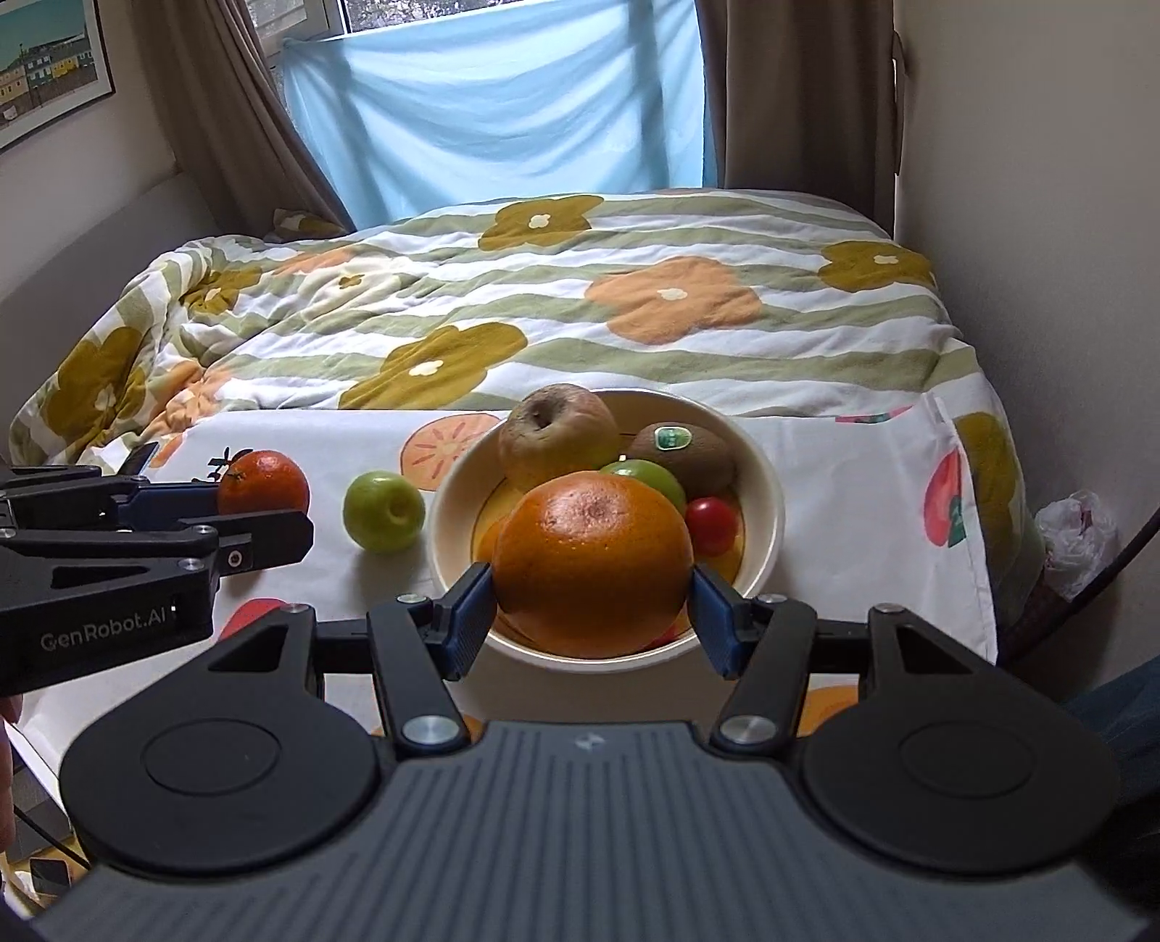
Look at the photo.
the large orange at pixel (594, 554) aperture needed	4.9 cm
